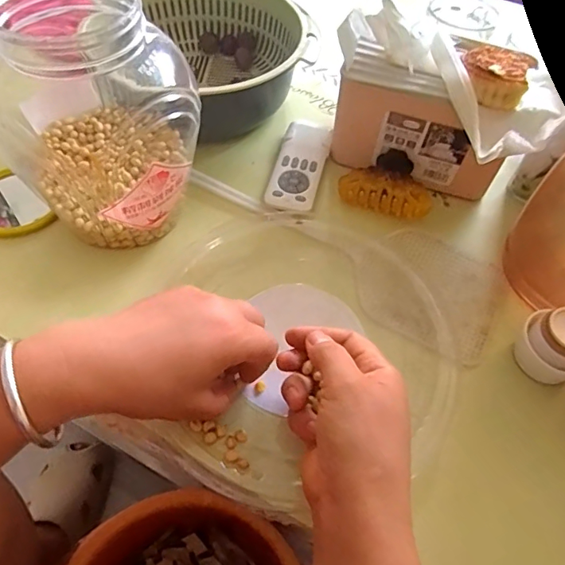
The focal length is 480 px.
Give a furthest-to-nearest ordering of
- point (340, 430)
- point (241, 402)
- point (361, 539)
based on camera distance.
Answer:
point (241, 402) → point (340, 430) → point (361, 539)

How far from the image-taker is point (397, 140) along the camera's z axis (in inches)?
17.53

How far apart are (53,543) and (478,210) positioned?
0.684m

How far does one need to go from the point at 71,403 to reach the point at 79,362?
0.072 feet

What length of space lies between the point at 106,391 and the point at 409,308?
0.803 ft

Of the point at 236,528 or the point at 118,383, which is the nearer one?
the point at 118,383

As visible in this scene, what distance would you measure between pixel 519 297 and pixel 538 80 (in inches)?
7.52

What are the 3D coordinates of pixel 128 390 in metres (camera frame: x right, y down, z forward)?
(-0.084, 0.059, 0.260)

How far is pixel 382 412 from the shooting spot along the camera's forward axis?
24.9 cm

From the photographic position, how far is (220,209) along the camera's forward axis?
438mm

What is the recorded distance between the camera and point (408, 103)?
41.3 centimetres

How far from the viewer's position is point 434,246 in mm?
436

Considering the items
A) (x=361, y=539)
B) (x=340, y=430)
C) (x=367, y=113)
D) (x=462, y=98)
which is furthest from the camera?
(x=367, y=113)

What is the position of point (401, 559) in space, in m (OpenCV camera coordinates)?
(0.055, 0.128, 0.220)

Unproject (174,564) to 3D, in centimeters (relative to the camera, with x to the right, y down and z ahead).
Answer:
(-12.2, 31.8, 53.8)

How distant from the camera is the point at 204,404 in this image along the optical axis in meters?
0.291

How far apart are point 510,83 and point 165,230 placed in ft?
1.000

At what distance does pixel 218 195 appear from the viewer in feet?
1.476

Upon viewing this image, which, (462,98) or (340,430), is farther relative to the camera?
(462,98)

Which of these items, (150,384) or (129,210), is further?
(129,210)

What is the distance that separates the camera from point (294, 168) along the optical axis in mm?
470

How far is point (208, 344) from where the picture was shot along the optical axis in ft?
0.898

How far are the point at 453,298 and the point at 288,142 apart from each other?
0.228m
